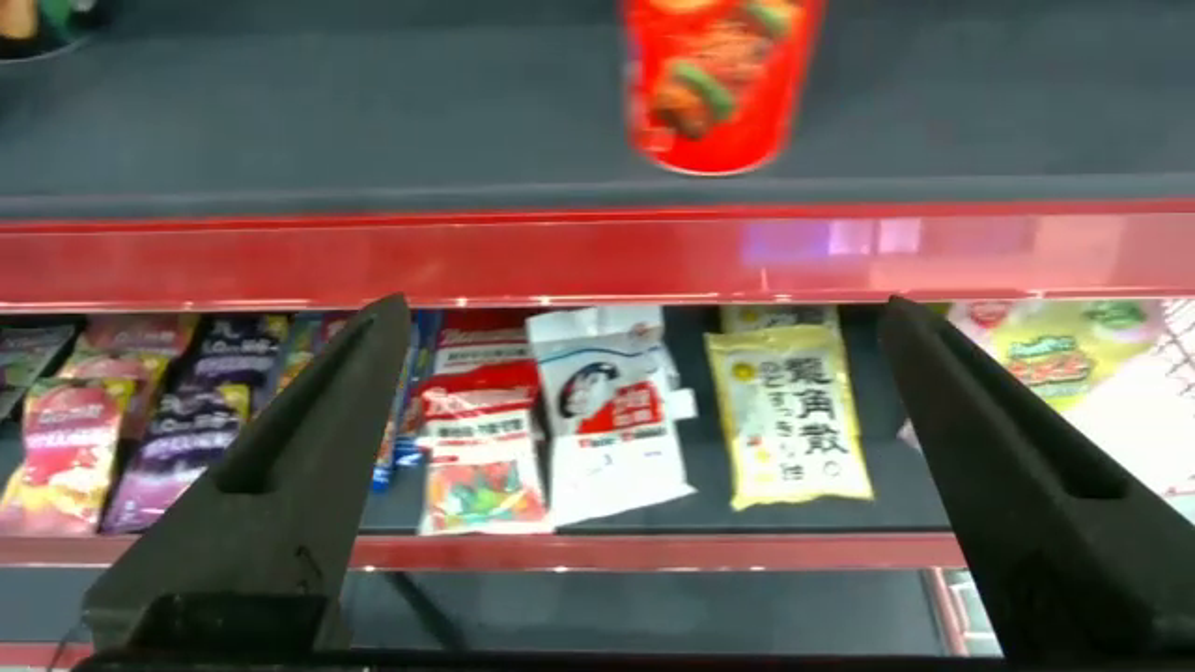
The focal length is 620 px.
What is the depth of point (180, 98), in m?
0.31
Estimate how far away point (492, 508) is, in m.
0.59
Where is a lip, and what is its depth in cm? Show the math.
Location: (598, 252)
Opposite edges: (596, 214), (598, 301)
Size in pixels = sqrt((598 - 596)^2 + (301 - 214)^2) = 87 px
Real size ≈ 3.5 cm
Distance = focal length * real size / size in pixels = 620 * 3.5 / 87 = 24.9 cm
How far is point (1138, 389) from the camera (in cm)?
57.4
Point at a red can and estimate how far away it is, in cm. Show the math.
Location: (719, 75)
Opposite edges: (628, 87), (800, 87)
Size in pixels = 800 - 628 = 172 px
Real size ≈ 6.3 cm
Distance = focal length * real size / size in pixels = 620 * 6.3 / 172 = 22.7 cm
